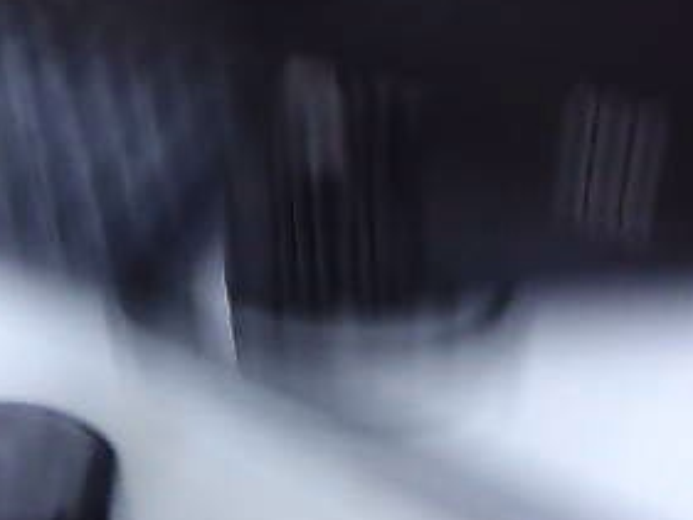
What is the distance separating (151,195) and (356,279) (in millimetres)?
75

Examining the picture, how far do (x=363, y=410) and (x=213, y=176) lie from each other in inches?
3.76

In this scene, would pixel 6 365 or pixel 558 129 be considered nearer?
pixel 558 129

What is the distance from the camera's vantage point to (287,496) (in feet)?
1.04

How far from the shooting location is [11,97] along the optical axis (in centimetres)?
40.6

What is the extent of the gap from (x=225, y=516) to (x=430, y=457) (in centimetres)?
5.8

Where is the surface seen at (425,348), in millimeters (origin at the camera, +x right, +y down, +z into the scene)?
(23, 26, 347)

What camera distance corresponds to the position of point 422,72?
278 mm

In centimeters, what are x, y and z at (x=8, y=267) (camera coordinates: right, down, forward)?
(-10.9, 0.3, 35.6)

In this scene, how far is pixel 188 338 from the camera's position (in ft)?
1.13

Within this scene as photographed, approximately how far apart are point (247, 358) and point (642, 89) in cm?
14.5

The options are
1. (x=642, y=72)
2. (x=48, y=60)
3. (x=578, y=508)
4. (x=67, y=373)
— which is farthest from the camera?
(x=48, y=60)

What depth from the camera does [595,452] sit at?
1.051ft

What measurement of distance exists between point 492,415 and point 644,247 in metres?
0.07

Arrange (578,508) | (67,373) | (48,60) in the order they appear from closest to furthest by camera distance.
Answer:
1. (578,508)
2. (67,373)
3. (48,60)

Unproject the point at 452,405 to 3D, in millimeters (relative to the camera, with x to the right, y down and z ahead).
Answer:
(30, 41, 333)

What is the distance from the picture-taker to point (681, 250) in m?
0.34

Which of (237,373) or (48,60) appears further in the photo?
(48,60)

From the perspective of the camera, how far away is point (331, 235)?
338mm

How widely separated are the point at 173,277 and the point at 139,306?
0.67 inches

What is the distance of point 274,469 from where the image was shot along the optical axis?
0.32 metres

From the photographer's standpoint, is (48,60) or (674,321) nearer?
(674,321)

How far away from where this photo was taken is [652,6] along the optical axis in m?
0.24
